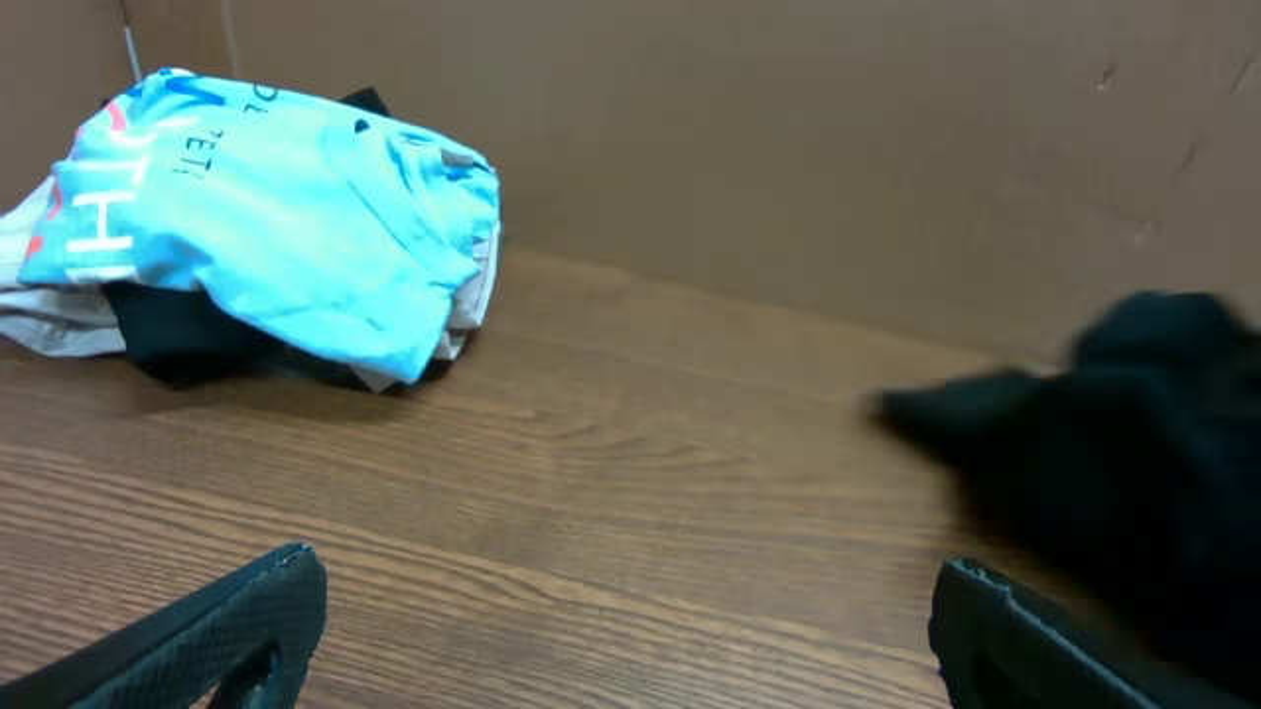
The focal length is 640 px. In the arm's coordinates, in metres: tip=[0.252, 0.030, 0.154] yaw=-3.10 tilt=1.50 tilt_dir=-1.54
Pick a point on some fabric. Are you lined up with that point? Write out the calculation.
Fabric: at (217, 160)
Going straight down, the gripper lands: below the image
Offset right in the image ≈ -0.220 m
Offset up in the image ≈ 0.286 m
Image right, in the arm's axes = (cos(yaw), sin(yaw)) = (cos(-3.10), sin(-3.10)) = (-0.999, -0.042)
Image up, in the arm's axes = (-sin(yaw), cos(yaw)) = (0.042, -0.999)
Move = offset right · image right + offset up · image up = -0.220 · (-0.999, -0.042) + 0.286 · (0.042, -0.999) = (0.232, -0.276) m
Target = tip + move = (0.252, 0.030) + (0.232, -0.276) = (0.484, -0.246) m
Length of the move = √(0.232² + (-0.276)²) = 0.361 m
Lined up (within 0.02 m)? 0.361 ≥ 0.02, so no
